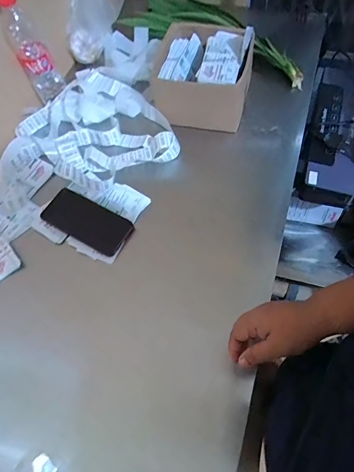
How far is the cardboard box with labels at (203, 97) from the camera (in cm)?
71.4
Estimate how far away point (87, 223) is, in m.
0.62
